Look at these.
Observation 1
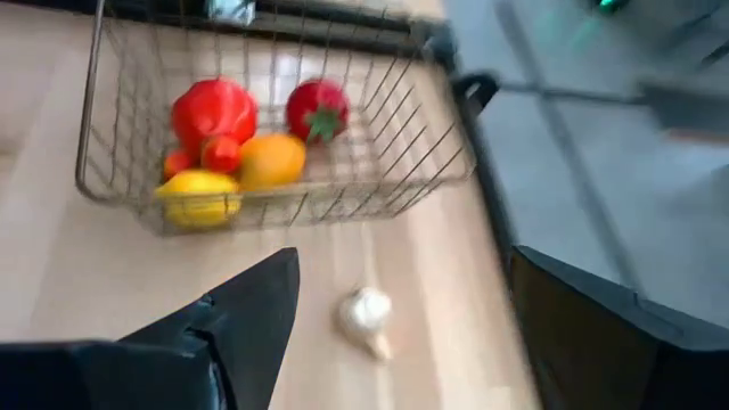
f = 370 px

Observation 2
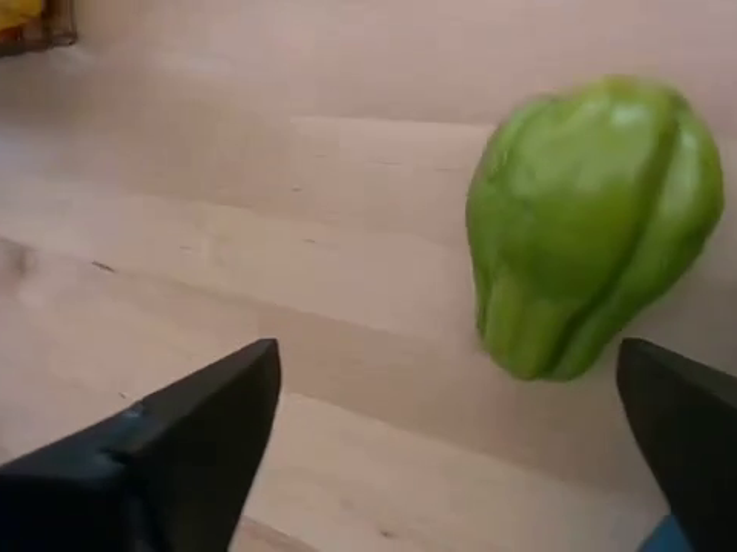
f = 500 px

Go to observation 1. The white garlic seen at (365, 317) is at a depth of 12.4 inches.
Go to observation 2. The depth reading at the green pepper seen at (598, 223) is 5.2 inches.
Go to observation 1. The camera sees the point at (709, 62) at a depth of 116.9 inches.
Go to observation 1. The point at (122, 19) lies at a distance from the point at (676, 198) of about 102.0 inches.
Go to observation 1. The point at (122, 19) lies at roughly 18.0 inches from the camera.
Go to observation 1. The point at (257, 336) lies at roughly 3.1 inches from the camera.
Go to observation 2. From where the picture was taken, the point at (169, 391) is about 3.0 inches away.
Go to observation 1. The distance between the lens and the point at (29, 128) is 14.2 inches.
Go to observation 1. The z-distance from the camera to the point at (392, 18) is 23.1 inches.
